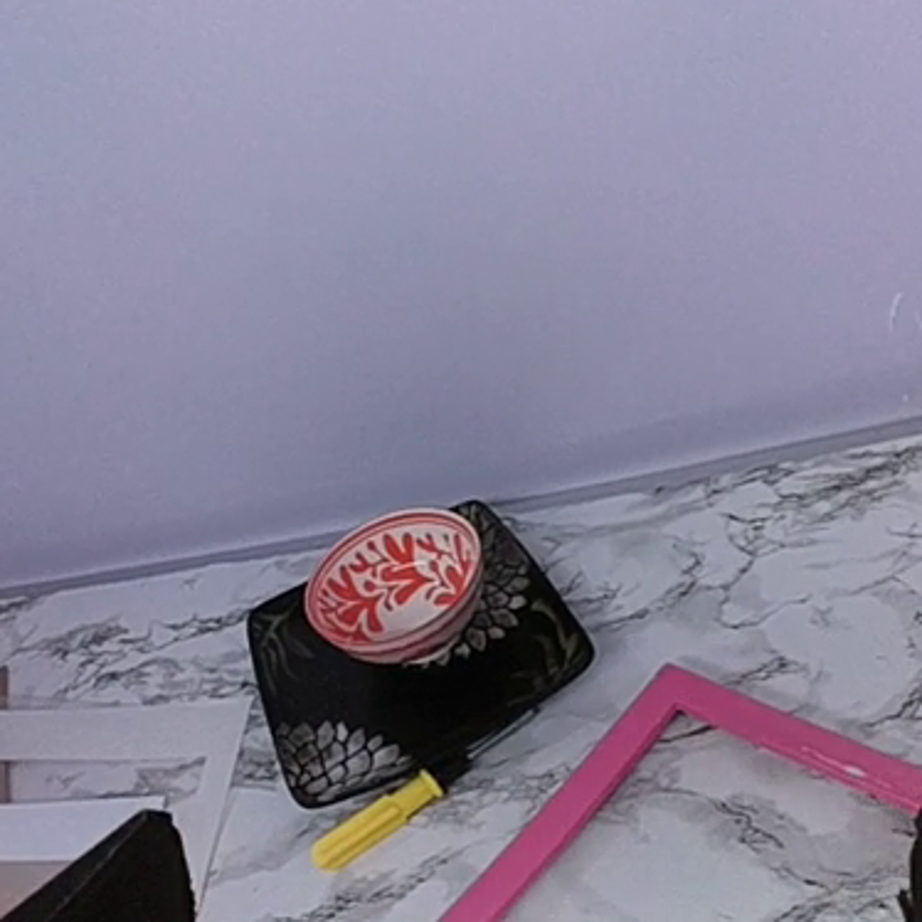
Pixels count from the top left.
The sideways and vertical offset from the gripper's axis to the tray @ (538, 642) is 0.1 inches left and 9.3 inches down.
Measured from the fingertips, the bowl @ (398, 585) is 16.9 inches away.
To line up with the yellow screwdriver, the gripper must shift left.
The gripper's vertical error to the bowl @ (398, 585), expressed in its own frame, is 8.6 inches down.
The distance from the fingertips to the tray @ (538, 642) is 16.0 inches.
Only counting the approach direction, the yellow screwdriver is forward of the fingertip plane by 8.9 inches.
